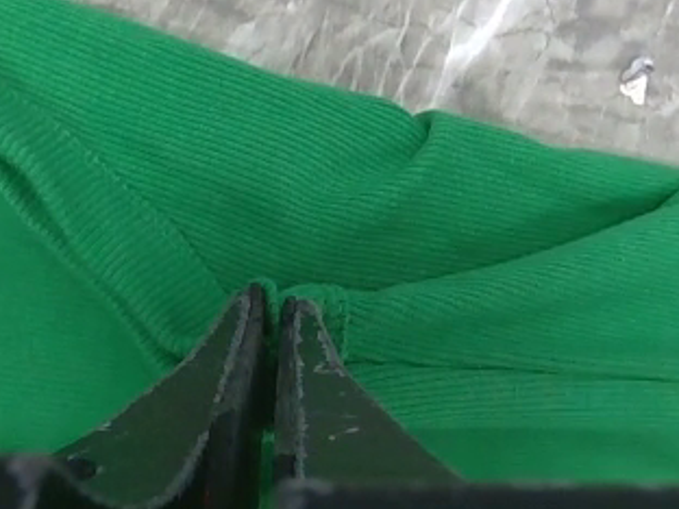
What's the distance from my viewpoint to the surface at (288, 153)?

7.4 in.

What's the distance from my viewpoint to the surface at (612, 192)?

8.6 in.

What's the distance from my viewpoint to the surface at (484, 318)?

7.9 in.

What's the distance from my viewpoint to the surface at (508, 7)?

8.5 in.

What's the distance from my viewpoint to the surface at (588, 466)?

8.5 in.

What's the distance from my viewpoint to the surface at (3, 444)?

6.9 in.

